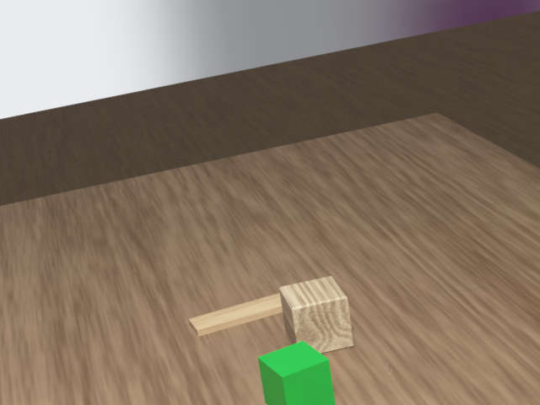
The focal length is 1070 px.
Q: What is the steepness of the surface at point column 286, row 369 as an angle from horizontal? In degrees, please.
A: 0°
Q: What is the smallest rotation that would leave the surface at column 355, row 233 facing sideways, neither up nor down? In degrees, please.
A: 90°
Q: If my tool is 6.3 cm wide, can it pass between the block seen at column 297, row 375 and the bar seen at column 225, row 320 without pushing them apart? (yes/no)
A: Yes
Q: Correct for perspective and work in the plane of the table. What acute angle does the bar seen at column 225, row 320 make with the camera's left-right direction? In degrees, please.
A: 21°
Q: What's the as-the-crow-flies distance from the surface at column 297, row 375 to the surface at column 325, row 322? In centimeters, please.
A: 9.1 cm
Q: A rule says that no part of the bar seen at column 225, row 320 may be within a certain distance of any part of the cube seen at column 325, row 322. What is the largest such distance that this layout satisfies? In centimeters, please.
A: 4.1 cm
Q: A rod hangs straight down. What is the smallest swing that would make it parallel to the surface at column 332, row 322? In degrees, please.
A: 0°
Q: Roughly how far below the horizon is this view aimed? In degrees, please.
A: 20°
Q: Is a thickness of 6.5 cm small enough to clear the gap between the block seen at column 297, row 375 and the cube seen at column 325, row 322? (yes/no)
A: No
